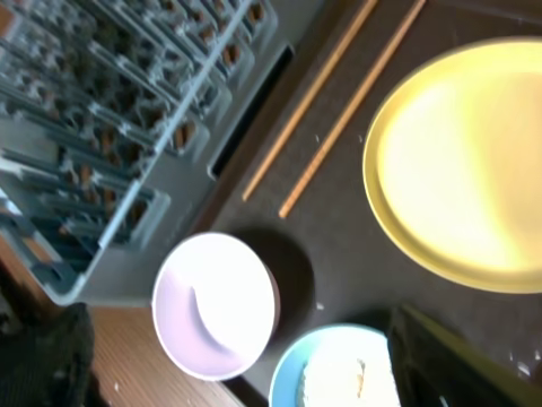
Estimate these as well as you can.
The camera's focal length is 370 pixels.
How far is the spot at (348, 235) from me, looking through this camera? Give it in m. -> about 0.325 m
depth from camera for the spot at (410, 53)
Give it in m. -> about 0.335 m
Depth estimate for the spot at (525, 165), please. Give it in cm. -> about 28.6 cm
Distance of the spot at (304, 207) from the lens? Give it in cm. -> about 34.4 cm
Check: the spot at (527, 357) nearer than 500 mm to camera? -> yep
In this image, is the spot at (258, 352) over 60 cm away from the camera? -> nope
